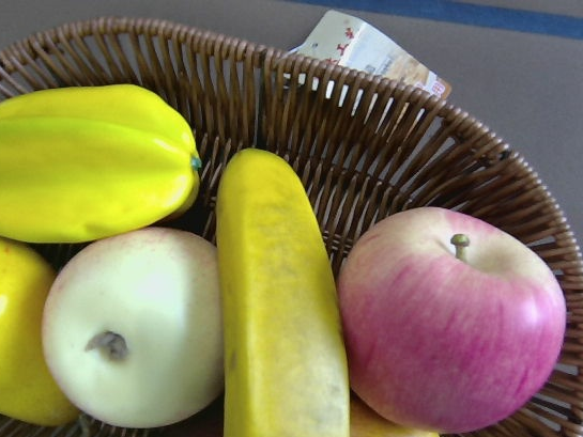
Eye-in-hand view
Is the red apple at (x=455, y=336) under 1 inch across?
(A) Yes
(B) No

B

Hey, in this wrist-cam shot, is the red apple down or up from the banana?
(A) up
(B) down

A

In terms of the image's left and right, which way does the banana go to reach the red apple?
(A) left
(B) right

B

